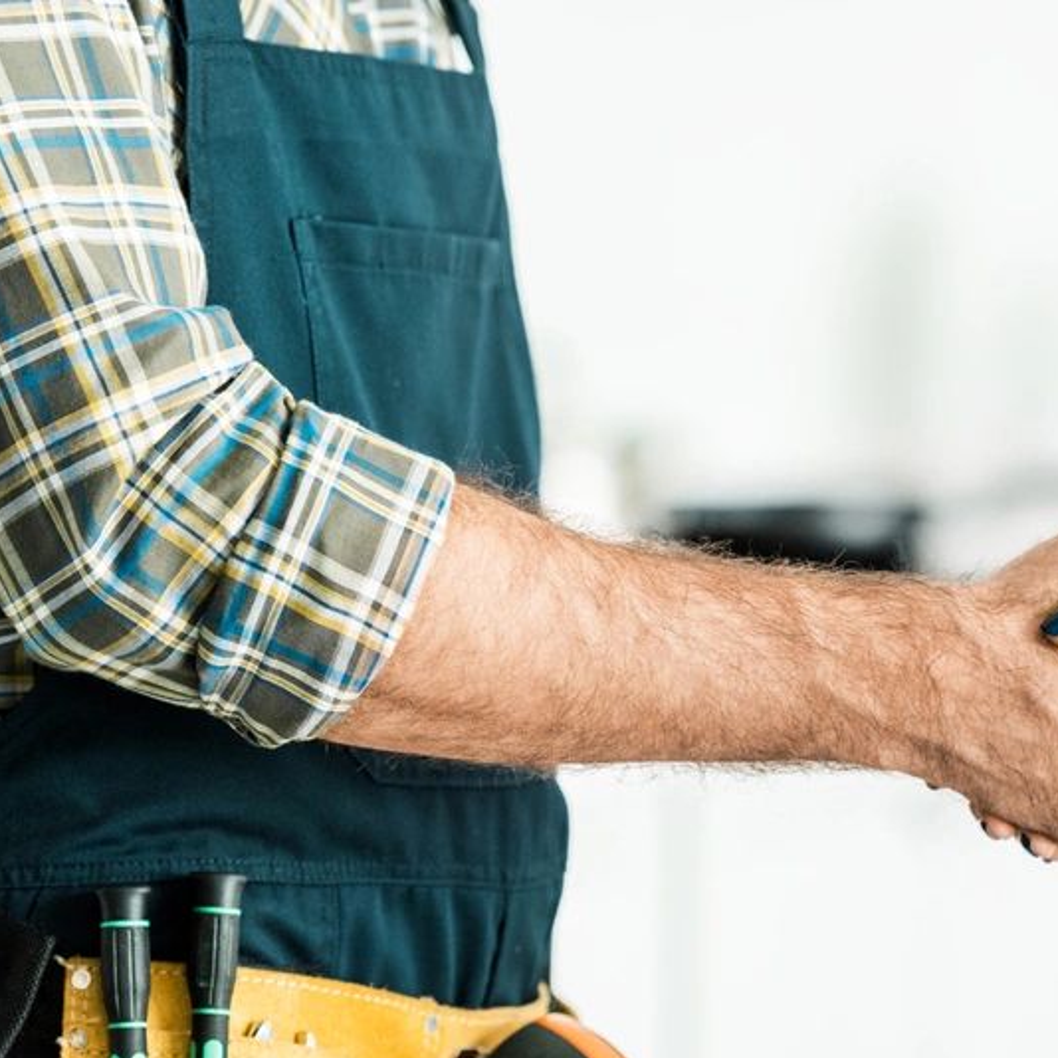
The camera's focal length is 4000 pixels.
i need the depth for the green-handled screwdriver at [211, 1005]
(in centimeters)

157.2 centimeters.

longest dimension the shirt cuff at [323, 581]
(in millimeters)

123 millimeters.

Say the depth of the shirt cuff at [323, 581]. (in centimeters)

149.4 centimeters.

